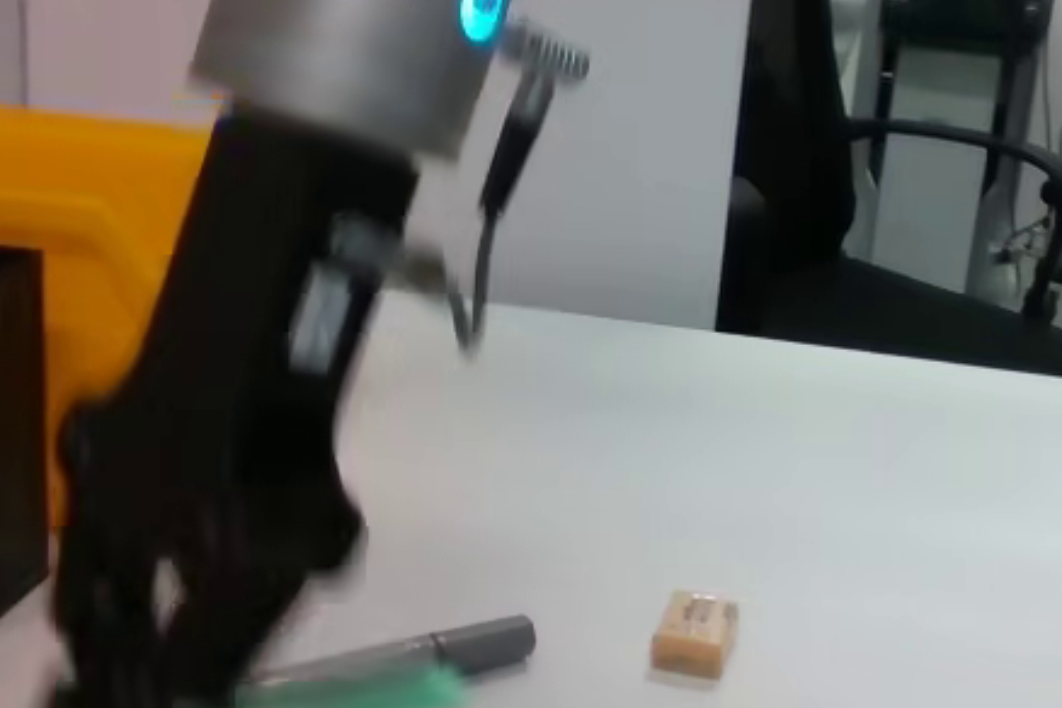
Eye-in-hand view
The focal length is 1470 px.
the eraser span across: 2.3 centimeters.
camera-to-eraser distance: 45.9 centimeters.
